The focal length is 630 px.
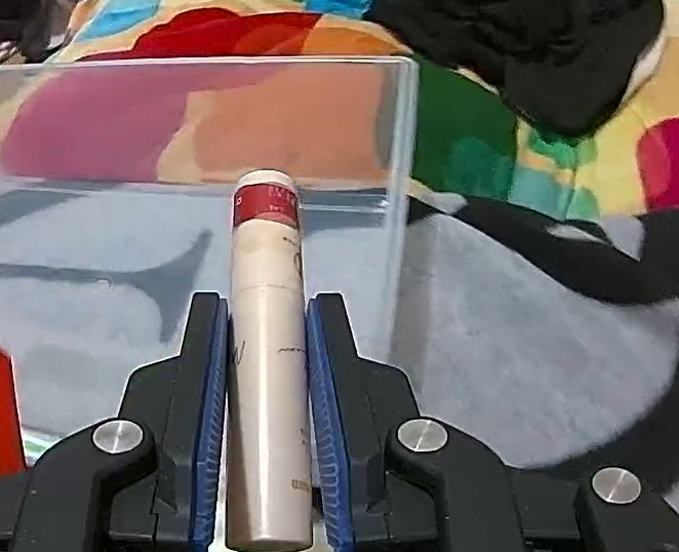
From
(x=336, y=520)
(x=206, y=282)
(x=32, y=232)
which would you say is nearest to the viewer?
(x=336, y=520)

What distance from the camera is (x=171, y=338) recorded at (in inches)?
10.02

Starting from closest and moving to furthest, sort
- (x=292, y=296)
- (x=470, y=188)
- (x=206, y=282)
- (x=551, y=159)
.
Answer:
(x=292, y=296) → (x=206, y=282) → (x=470, y=188) → (x=551, y=159)

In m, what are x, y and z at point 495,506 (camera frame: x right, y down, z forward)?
(0.019, 0.027, 0.070)

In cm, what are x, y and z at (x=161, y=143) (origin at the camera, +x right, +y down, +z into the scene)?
(-8.7, -6.4, 29.9)

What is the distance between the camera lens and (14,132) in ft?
1.021

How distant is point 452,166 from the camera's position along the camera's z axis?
0.462m

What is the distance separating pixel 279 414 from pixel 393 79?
0.188m

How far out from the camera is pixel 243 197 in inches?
5.60

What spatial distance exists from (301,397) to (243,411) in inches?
0.42

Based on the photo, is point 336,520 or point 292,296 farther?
point 292,296

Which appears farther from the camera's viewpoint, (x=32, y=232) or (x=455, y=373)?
(x=32, y=232)

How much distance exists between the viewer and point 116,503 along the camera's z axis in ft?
0.235

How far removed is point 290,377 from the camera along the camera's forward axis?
0.113 meters

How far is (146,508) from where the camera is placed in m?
0.071

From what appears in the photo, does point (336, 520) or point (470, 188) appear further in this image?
point (470, 188)

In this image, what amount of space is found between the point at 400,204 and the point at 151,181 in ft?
0.568

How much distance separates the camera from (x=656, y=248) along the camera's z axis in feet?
0.875

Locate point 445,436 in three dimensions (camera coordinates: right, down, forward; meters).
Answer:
(0.014, 0.021, 0.082)

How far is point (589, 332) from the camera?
9.21 inches

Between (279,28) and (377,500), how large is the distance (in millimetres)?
501

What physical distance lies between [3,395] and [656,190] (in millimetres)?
459

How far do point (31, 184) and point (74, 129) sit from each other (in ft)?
0.173
